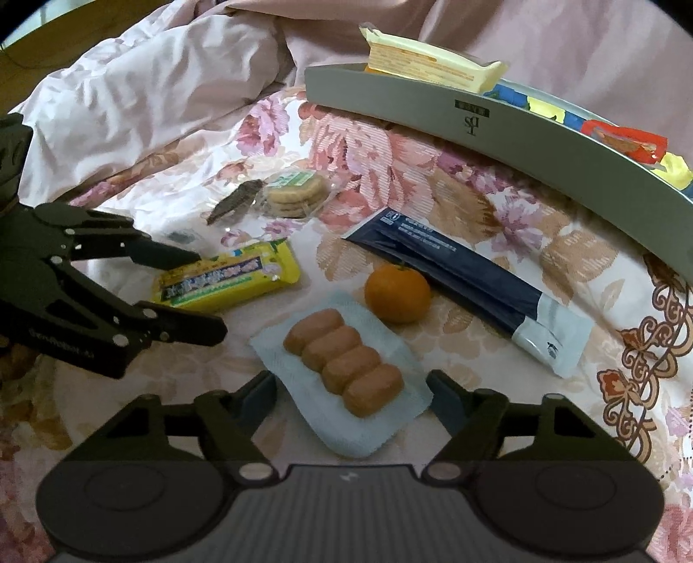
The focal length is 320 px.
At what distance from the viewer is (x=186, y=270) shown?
198mm

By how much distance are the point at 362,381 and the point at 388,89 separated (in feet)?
0.626

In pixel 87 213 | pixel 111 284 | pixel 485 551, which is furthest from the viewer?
pixel 111 284

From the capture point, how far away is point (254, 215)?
0.257 metres

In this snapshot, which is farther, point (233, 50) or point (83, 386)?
point (233, 50)

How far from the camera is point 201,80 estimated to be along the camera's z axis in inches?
12.58

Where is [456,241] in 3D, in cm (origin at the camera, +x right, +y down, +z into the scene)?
(7.3, -4.1, 21.0)

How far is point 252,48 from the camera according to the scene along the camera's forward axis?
0.340 m

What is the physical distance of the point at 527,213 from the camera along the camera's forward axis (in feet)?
0.550

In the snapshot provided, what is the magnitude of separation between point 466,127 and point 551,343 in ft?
0.435

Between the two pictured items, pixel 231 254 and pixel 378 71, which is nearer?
pixel 231 254

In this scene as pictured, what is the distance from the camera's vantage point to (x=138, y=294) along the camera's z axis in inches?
8.06

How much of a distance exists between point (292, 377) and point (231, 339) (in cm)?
5.1

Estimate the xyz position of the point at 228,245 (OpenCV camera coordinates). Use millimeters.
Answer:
(-95, -43, 234)

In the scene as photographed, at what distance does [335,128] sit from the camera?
26.7 centimetres

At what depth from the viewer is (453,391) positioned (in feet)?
0.360

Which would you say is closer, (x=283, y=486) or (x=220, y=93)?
(x=283, y=486)

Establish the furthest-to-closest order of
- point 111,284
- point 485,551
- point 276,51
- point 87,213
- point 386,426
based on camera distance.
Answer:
1. point 276,51
2. point 111,284
3. point 87,213
4. point 386,426
5. point 485,551

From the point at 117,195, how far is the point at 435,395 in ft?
1.332

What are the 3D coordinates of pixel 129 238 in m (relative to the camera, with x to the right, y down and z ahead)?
(-0.147, -0.041, 0.174)

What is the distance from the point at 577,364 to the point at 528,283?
0.062 m

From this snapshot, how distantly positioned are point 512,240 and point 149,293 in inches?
10.03

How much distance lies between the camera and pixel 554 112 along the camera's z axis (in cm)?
28.2
